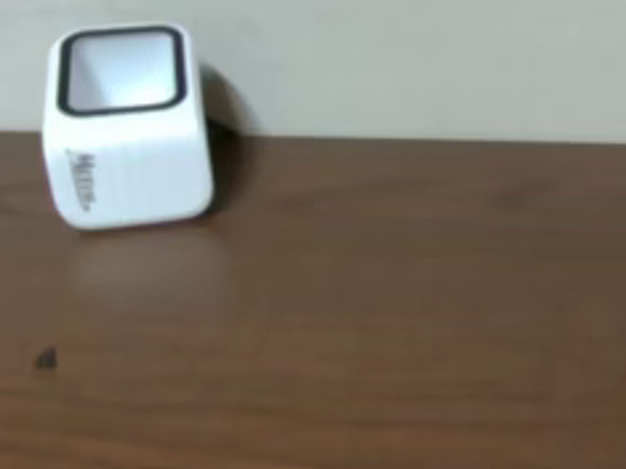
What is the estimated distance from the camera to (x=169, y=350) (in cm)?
41.7

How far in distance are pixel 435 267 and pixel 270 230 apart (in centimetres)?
10.5

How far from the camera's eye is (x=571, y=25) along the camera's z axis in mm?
546

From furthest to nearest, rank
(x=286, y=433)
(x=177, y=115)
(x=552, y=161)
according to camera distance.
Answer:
(x=552, y=161), (x=177, y=115), (x=286, y=433)

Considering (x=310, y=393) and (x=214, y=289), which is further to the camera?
(x=214, y=289)

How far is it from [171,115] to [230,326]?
0.461 feet

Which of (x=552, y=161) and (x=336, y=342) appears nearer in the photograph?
(x=336, y=342)

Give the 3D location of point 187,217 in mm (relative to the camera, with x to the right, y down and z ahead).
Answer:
(-70, -10, 533)

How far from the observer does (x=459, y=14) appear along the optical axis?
560 mm

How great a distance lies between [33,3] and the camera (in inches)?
24.72

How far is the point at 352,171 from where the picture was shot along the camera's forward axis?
0.57 meters

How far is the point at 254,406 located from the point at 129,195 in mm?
185

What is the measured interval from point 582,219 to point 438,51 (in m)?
0.16

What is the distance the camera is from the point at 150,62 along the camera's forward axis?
54.9cm

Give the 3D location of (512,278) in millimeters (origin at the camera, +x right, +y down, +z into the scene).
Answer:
(104, 23, 440)

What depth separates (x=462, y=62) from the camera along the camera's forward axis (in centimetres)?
57.6

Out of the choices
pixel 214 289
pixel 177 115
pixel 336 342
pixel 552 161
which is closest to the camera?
pixel 336 342

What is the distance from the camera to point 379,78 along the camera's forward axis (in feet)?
1.95

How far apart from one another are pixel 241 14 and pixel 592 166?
10.00 inches

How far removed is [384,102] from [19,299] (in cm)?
26.7

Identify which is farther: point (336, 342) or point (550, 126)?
point (550, 126)

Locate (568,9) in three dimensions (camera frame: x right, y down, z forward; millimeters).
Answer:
(165, -146, 541)

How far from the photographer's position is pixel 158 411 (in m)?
0.38
